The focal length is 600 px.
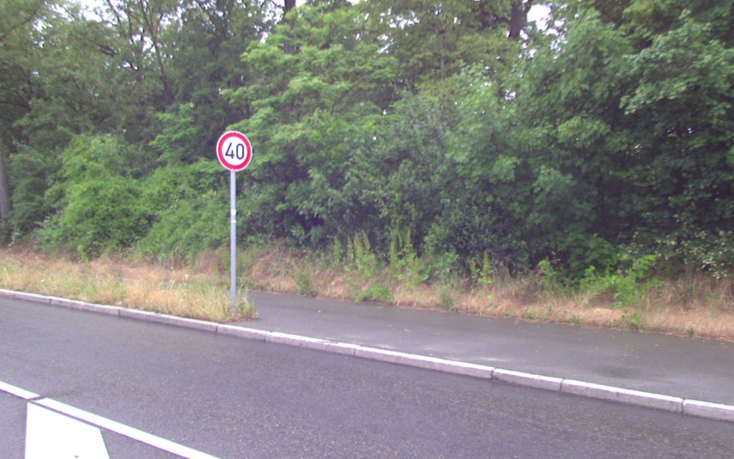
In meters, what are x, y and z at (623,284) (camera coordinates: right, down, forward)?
(4.26, 0.88, 10.64)

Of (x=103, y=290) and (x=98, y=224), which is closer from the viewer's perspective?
(x=103, y=290)

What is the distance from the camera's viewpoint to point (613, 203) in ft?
47.9

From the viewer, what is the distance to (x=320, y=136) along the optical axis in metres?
14.5

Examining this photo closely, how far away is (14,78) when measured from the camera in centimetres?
3630

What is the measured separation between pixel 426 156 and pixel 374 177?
1.30 metres

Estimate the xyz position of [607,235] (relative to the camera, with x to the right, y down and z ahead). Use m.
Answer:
(4.76, 0.09, 12.58)

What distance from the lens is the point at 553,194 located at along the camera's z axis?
11.9 meters

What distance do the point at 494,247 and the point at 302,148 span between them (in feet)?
20.3

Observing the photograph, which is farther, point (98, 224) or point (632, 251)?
point (98, 224)

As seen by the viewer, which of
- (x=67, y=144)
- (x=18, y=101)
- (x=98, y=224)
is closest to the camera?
(x=98, y=224)

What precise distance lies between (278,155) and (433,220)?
4340 millimetres

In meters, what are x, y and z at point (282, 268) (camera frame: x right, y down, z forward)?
(-2.12, 0.95, 14.84)

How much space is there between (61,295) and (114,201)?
32.1ft

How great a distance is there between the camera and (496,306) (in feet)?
36.5

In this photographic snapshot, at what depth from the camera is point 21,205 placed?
77.6 ft

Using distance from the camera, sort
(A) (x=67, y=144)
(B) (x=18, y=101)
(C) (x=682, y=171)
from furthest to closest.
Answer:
(B) (x=18, y=101) > (A) (x=67, y=144) > (C) (x=682, y=171)

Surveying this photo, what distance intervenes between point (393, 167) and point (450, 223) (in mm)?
2447

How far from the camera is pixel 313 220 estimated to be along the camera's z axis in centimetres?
1618

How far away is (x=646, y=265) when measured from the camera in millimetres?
10307

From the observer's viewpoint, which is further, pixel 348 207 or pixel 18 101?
pixel 18 101

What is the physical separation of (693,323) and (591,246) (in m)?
2.91

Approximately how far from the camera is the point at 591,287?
438 inches
